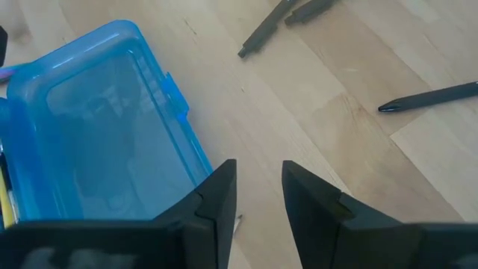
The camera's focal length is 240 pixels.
- the black pen at (460, 92) separation from fingertips: 0.170 meters
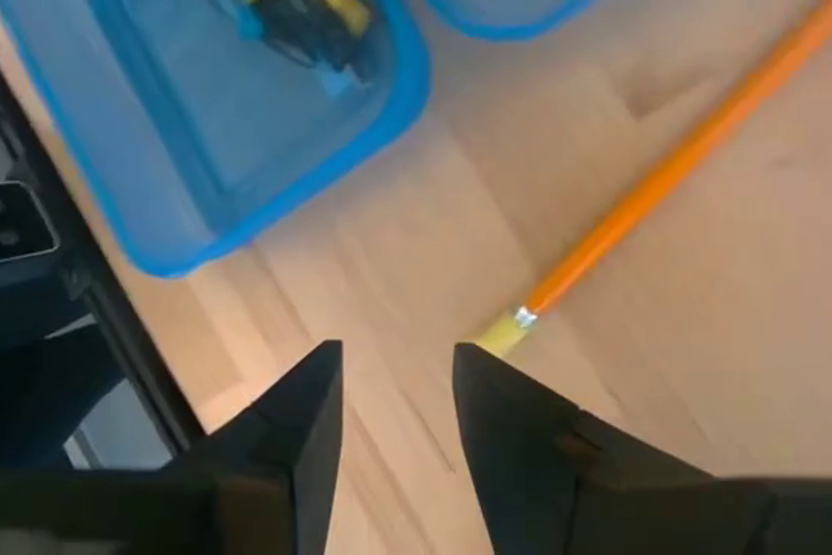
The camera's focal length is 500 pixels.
- the orange pencil separation from fingertips: 0.126 meters
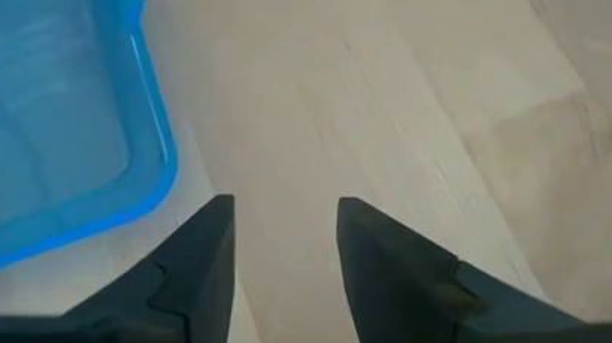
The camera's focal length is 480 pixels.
- the lid at (2, 139) separation from fingertips: 0.173 meters
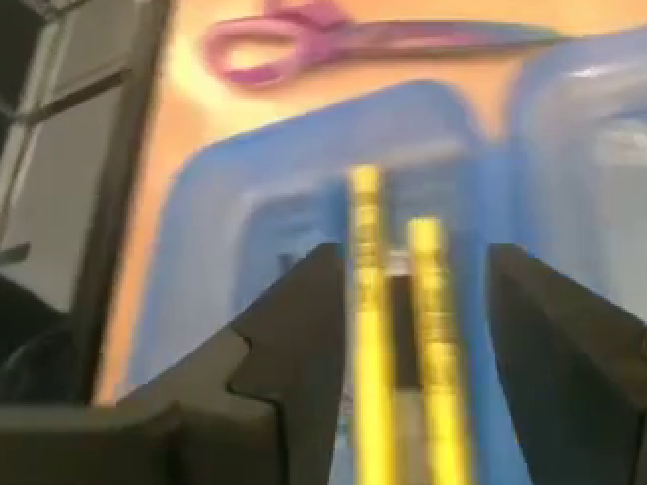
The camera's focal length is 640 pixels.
- the scissors separation from fingertips: 0.236 meters
